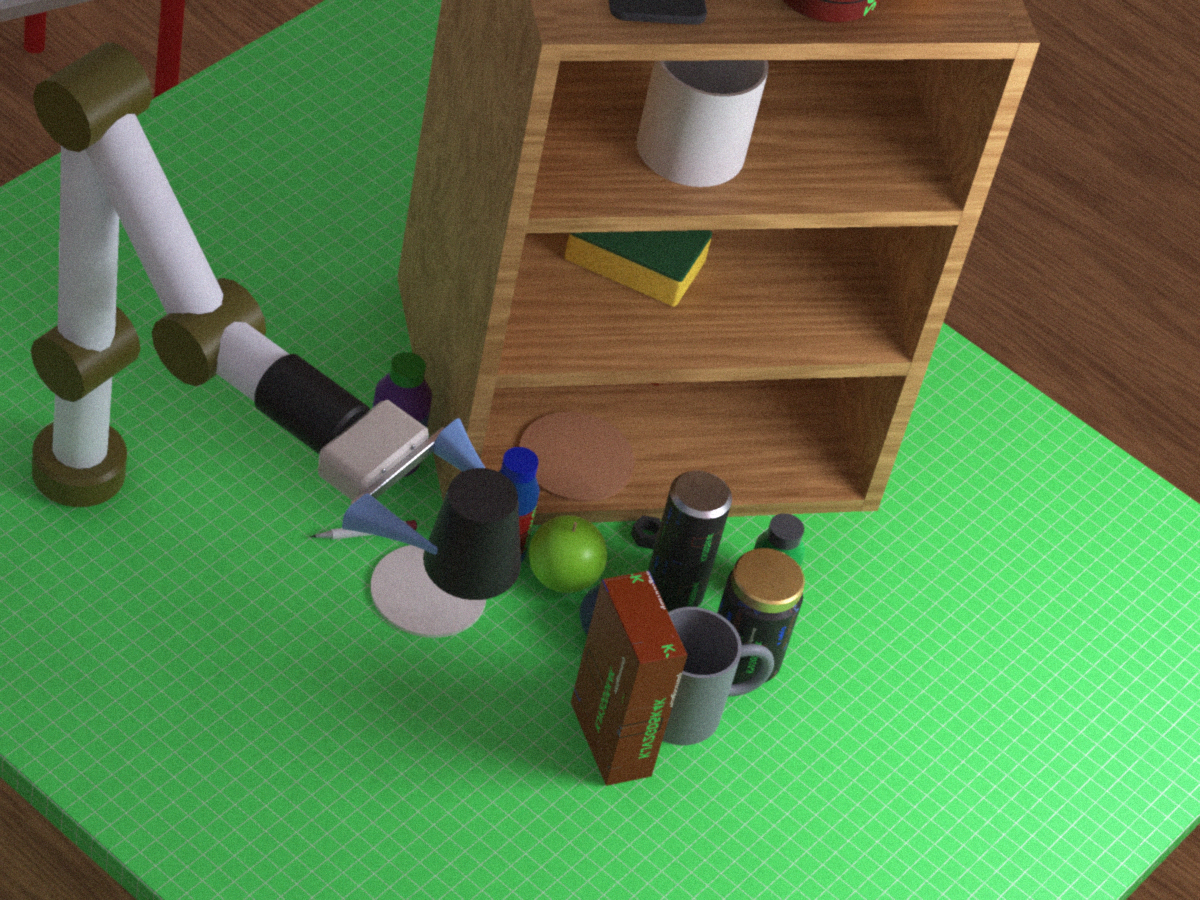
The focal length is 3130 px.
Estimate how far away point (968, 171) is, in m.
2.525
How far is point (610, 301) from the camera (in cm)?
266.3
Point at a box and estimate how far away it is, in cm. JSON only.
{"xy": [628, 677], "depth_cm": 247.5}
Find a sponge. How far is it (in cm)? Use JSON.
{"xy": [643, 258], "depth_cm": 265.2}
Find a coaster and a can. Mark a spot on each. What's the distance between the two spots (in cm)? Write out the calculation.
Coaster: pixel (418, 597), depth ≈ 266.2 cm
Can: pixel (689, 538), depth ≈ 262.4 cm
Gap in the image plane ≈ 23.5 cm
Depth gap = 266.2 - 262.4 = 3.8 cm
Total distance = √(gap in the image plane² + depth gap²) = √(23.5² + 3.8²) = 23.8 cm
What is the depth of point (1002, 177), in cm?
431.1
